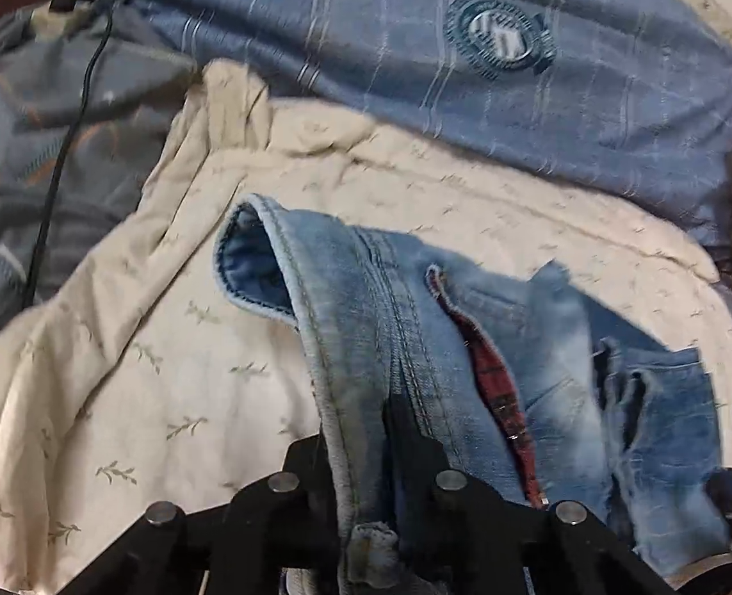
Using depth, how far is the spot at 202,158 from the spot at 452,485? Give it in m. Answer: 0.384 m.
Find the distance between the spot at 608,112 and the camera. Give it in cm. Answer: 46.4 cm.
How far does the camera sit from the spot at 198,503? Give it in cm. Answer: 16.4 cm.
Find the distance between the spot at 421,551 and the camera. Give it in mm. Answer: 67 mm.
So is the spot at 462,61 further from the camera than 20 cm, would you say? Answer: Yes.
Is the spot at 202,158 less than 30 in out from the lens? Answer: Yes.
